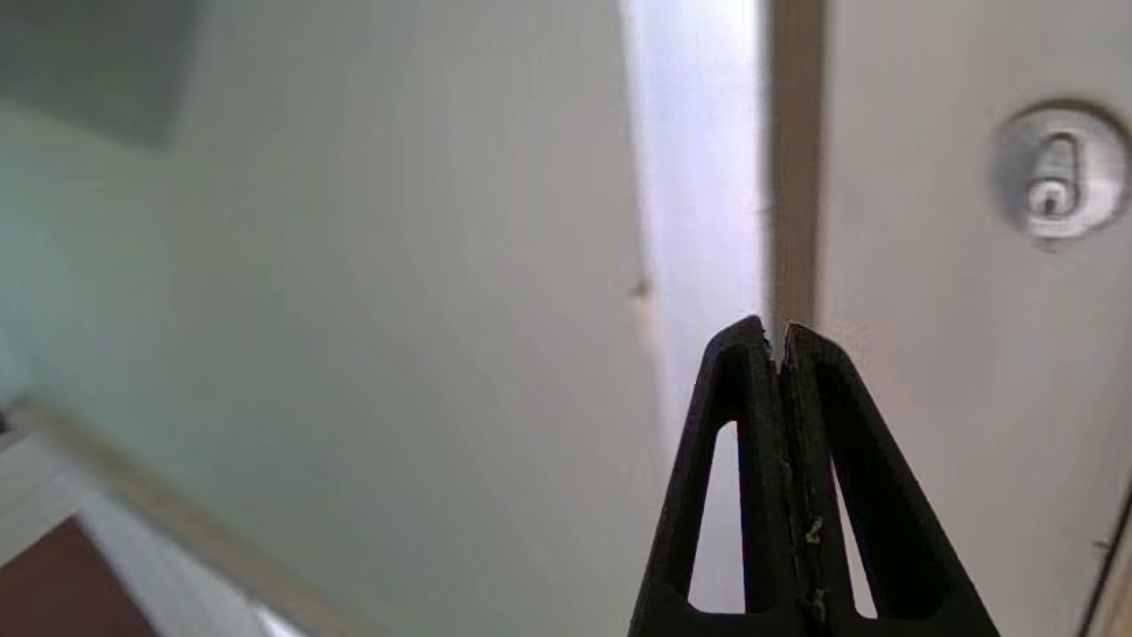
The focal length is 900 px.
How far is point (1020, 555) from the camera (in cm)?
42.8
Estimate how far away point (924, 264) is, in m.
0.37
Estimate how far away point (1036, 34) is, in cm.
30.2
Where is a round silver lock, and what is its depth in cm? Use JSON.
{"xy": [1062, 166], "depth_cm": 31.6}
